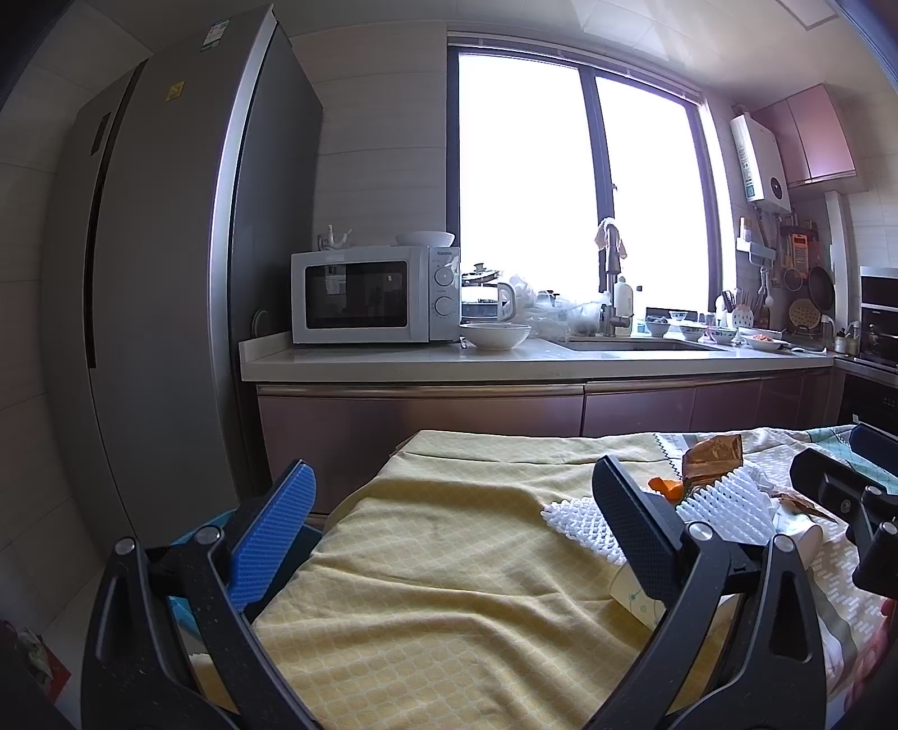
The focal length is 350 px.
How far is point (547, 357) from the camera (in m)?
0.736
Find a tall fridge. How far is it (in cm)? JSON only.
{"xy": [179, 219], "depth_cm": 50.3}
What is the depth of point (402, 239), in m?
0.948
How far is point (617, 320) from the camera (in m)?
1.176
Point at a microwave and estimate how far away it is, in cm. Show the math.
Position in the image: (366, 292)
Opposite edges: (375, 246), (376, 342)
Size in pixels = sqrt((376 - 375)^2 + (342 - 246)^2) = 96 px
Physical size ≈ 24.4 cm
Depth = focal length * physical size / size in pixels = 350 * 24.4 / 96 = 89.0 cm
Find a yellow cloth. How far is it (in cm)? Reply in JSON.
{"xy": [438, 604], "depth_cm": 19.6}
